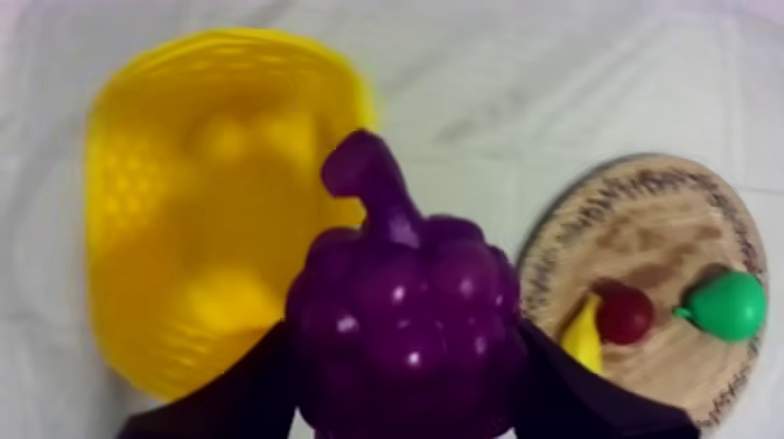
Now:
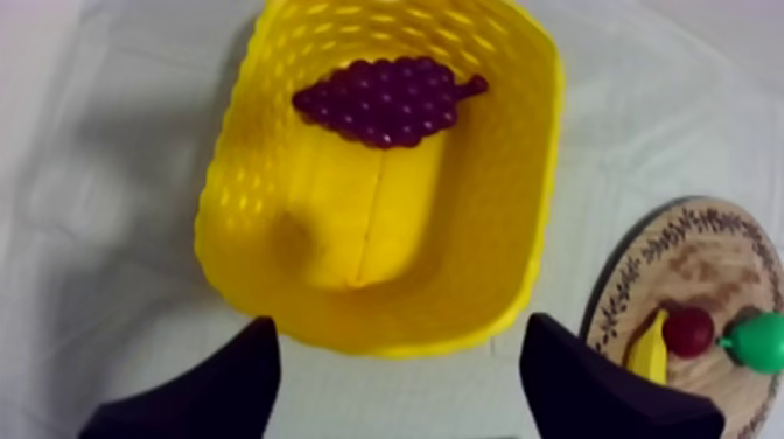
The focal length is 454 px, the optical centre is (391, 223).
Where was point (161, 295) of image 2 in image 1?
hidden
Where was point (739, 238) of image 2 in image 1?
[686, 194]
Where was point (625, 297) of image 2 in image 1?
[544, 290]
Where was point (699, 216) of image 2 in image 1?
[627, 182]
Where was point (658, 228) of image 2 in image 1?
[573, 208]
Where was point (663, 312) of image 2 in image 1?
[594, 297]
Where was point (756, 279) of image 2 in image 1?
[716, 233]
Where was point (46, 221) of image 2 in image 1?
[16, 315]
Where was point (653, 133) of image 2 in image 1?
[559, 99]
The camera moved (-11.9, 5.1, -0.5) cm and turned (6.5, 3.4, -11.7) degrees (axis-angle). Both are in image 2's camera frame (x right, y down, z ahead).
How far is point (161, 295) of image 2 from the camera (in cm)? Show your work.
Same point in image 1: hidden, so can't triangulate
Estimated depth ≈ 32.7 cm
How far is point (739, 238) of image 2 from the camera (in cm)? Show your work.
Same point in image 1: (686, 194)
Lens distortion: too large to triangulate
Estimated depth ≈ 37.5 cm
